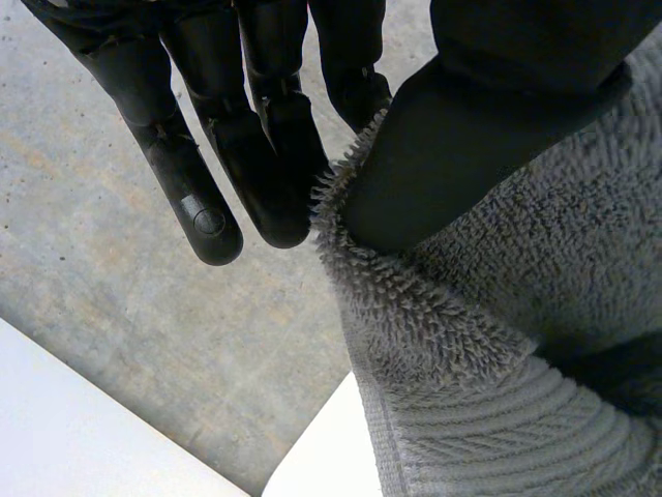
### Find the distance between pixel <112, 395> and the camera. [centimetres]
63.3 cm.

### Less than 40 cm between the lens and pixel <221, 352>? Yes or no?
No.

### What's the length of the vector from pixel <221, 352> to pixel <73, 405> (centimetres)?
21.1 cm.

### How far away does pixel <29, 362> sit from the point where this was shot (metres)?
0.593 m.

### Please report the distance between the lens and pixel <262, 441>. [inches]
25.9 in.

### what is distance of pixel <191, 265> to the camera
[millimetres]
643 mm.

